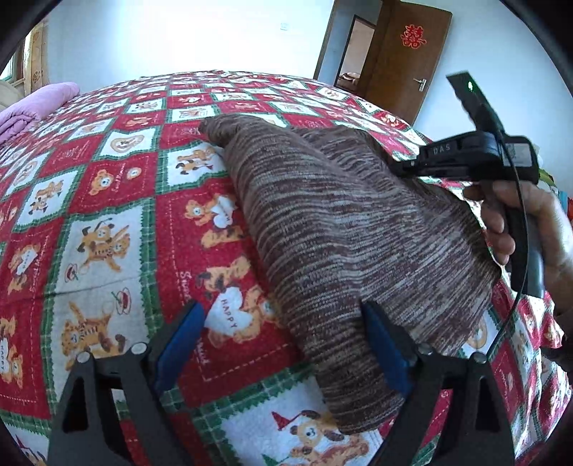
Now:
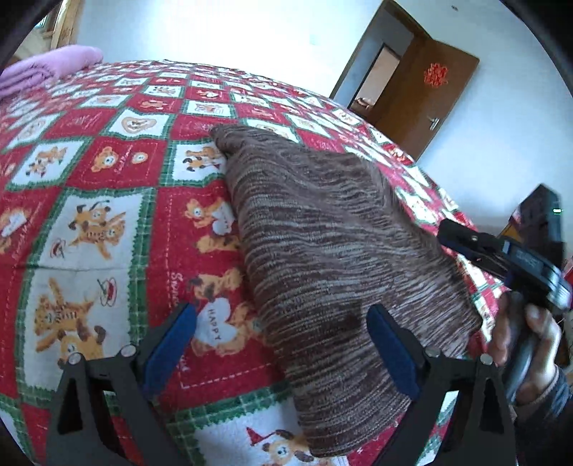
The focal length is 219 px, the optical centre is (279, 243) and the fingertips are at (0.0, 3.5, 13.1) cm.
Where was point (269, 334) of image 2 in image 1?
[285, 312]
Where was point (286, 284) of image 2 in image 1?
[301, 259]
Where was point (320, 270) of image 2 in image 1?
[334, 243]
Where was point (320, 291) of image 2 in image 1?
[336, 266]
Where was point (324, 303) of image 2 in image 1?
[340, 278]
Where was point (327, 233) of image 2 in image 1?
[335, 202]
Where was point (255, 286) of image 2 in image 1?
[270, 266]
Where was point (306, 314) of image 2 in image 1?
[322, 290]
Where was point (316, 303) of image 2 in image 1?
[332, 279]
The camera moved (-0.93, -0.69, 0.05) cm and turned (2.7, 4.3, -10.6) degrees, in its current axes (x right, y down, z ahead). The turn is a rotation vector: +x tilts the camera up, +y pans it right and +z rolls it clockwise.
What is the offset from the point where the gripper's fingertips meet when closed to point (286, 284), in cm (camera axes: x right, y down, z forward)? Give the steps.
Same point in image 1: (301, 259)
Lens distortion: small
With the camera's turn undone = (301, 259) rotated by (-2.7, -4.3, 10.6) degrees = (280, 272)
Parallax in y = 272 - 284 = -12 px
Pixels from centre = 272 - 243 = 29 px
Depth = (focal length * move down - pixels from centre * move ahead) / parallax = (219 * (-0.69) - 29 * 0.05) / (-12) = (-151.11 - 1.45) / (-12) = -152.56 / (-12) = 12.7 cm
Right of the camera = (x - centre x) * depth / focal length = (286 - 279) * 12.7 / 219 = 0.4 cm
Down from the camera = (y - centre y) * depth / focal length = (284 - 243) * 12.7 / 219 = 2.4 cm
From the fingertips = (right, down, depth) - fingertips = (0.4, 2.4, 12.7) - (0.0, 3.5, 13.1) = (0.4, -1.1, -0.4) cm
Between the fingers? maybe
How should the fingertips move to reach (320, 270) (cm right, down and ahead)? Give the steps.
Same point in image 1: (334, 243)
Lens distortion: small
With the camera's turn undone = (334, 243) rotated by (-2.7, -4.3, 10.6) degrees = (315, 262)
Parallax in y = 262 - 270 = -8 px, too small to triangulate
Depth ~ 13.5 cm
Right of the camera = (x - centre x) * depth / focal length = (320 - 279) * 13.5 / 219 = 2.5 cm
Down from the camera = (y - centre y) * depth / focal length = (270 - 243) * 13.5 / 219 = 1.7 cm
From the fingertips = (right, down, depth) - fingertips = (2.5, 1.7, 13.5) - (0.0, 3.5, 13.1) = (2.5, -1.8, 0.4) cm
Between the fingers? maybe
